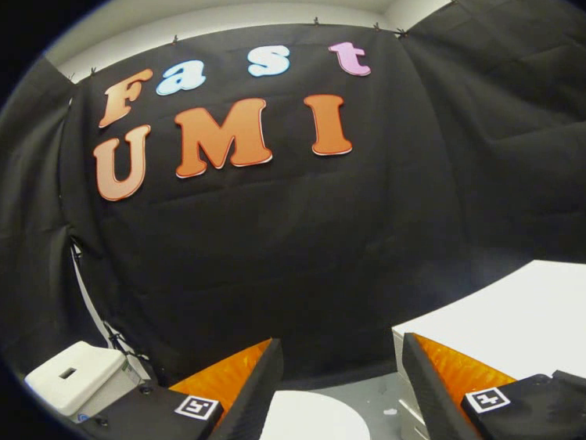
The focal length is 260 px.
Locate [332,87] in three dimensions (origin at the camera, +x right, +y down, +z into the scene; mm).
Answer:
(157, -752, 1096)

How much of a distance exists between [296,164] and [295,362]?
3.611ft

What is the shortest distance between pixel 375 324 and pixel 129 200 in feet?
4.487

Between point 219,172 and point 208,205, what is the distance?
163mm

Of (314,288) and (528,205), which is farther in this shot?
(314,288)

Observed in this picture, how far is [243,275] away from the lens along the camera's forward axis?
106.9 cm

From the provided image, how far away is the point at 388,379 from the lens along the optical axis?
1077mm

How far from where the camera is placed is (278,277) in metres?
1.076

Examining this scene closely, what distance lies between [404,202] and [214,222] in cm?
84.5

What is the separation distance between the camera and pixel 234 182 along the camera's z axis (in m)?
1.053

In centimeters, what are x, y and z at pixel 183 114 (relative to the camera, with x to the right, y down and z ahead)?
(-53.4, -56.3, 103.3)

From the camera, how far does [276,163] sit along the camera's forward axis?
1066 mm

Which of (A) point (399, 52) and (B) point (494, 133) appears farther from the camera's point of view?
(A) point (399, 52)

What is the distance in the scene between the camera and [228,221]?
1.054 meters

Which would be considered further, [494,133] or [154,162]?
[154,162]

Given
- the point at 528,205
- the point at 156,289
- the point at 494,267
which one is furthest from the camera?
the point at 156,289

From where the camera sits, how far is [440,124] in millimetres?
1068

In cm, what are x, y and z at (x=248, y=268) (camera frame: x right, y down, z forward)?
(-19.5, 23.0, 106.7)

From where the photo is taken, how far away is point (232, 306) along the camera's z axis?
108.2cm

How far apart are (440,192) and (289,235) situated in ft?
2.473

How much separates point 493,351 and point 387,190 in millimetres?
961

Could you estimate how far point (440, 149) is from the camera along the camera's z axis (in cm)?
108.5

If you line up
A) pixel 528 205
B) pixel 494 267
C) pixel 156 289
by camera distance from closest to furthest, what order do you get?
pixel 528 205 < pixel 494 267 < pixel 156 289
